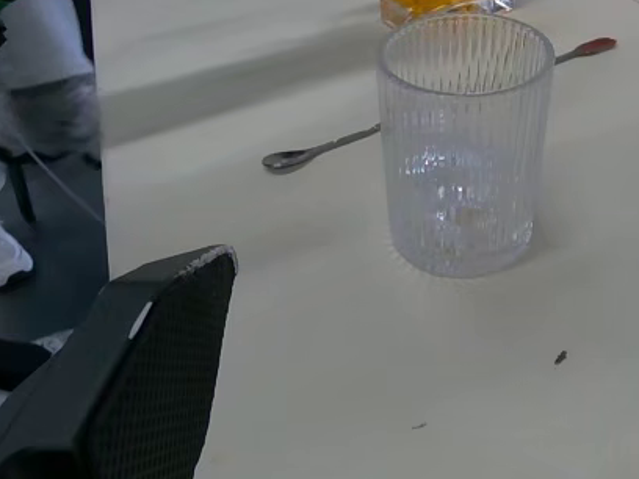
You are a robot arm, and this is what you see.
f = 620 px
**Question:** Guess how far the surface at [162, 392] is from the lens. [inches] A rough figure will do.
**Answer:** Roughly 3 in

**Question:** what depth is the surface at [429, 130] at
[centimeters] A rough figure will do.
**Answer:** Roughly 22 cm

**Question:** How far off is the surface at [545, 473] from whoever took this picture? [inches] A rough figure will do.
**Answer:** Roughly 8 in

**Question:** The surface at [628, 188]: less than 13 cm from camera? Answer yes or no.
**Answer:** No

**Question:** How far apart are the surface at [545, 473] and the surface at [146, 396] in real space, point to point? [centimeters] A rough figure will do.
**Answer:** Roughly 17 cm

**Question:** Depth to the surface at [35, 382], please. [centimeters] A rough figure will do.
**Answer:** Roughly 7 cm

